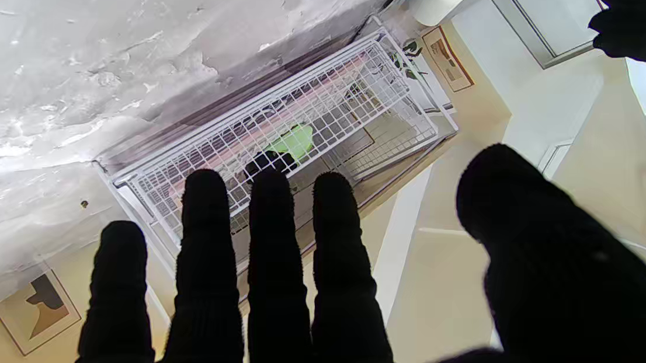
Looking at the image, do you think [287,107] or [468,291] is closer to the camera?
[287,107]

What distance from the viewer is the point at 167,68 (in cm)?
21.8

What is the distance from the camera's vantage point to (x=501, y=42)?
0.84 m

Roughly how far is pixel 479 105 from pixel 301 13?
0.69 m

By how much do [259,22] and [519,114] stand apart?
0.80 meters

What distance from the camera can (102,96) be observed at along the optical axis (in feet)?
0.64

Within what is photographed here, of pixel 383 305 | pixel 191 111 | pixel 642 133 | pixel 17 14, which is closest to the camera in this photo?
pixel 17 14

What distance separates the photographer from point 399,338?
562mm

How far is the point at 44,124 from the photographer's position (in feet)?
0.59

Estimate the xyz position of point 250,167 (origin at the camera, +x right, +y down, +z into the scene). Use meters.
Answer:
(-0.088, -0.016, 0.375)

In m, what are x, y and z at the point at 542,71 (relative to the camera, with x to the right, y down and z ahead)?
(0.522, -0.263, 0.829)

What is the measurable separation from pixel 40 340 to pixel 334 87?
0.59 metres

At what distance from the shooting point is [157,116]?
0.27m

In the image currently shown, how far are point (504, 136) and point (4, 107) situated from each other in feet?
3.00

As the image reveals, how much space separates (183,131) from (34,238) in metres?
0.21

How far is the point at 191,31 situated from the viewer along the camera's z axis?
0.662ft

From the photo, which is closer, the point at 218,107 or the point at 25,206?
the point at 25,206

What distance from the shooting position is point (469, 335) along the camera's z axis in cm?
59.3

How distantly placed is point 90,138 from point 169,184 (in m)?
0.09

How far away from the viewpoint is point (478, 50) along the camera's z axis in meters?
0.85

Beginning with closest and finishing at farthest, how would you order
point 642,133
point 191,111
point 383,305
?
point 191,111, point 383,305, point 642,133

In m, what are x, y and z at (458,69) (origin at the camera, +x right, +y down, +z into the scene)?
(0.332, -0.277, 0.838)

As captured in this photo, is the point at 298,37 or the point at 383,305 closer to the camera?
the point at 298,37
